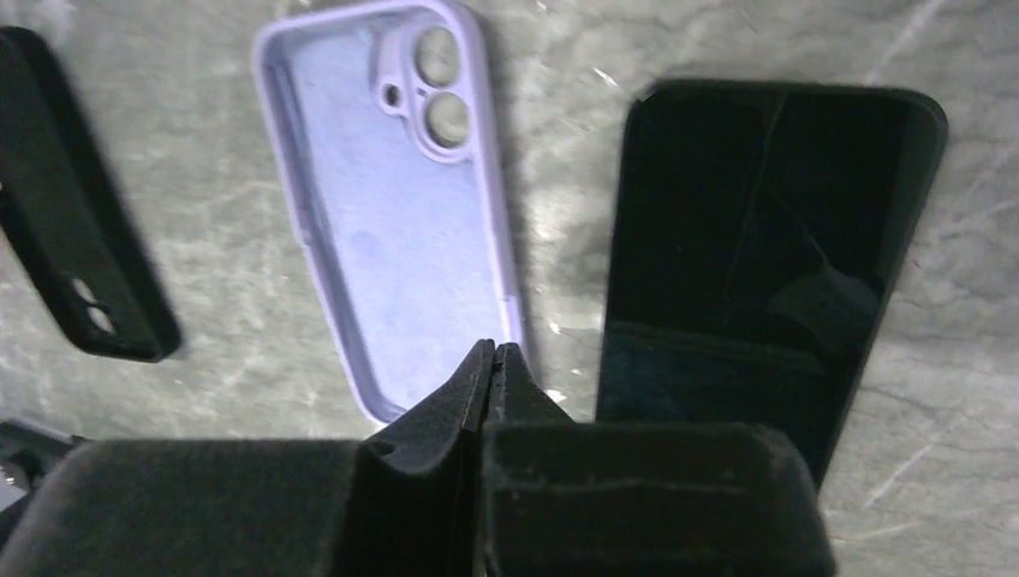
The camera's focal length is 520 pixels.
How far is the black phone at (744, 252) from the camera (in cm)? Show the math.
Actual size: about 7.3 cm
Edges: (617, 216), (890, 294)
Apparent size = sqrt((890 - 617)^2 + (294 - 216)^2) = 284 px
Distance from the camera = focal length * actual size / apparent size = 520 * 7.3 / 284 = 13.4 cm
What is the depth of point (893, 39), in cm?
11.3
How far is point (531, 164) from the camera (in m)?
0.155
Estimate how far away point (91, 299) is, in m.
0.269
